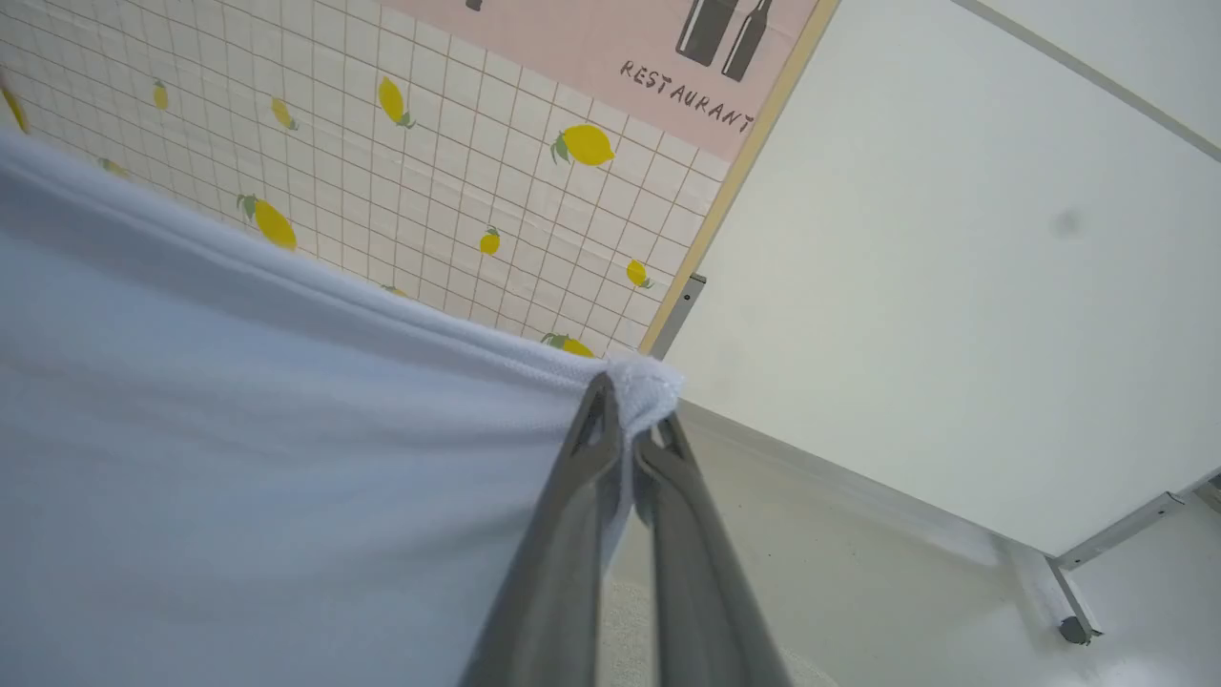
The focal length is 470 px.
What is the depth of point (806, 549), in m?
0.997
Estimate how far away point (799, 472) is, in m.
1.138
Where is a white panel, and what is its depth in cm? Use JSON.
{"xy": [954, 287], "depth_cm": 80.4}
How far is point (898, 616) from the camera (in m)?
0.948
